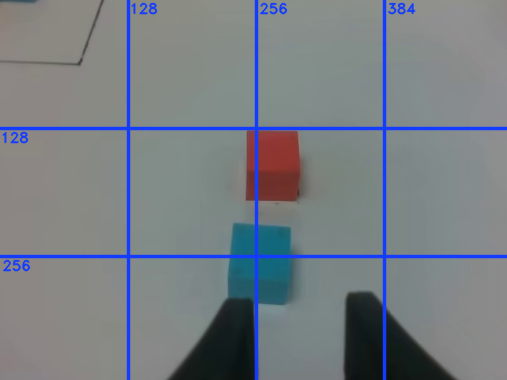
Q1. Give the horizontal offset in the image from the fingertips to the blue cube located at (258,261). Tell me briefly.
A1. It's 0.5 inches to the left.

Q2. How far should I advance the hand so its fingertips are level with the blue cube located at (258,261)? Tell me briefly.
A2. Roughly 7.0 inches.

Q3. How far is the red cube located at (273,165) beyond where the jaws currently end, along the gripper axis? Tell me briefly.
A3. I'd say 9.5 inches.

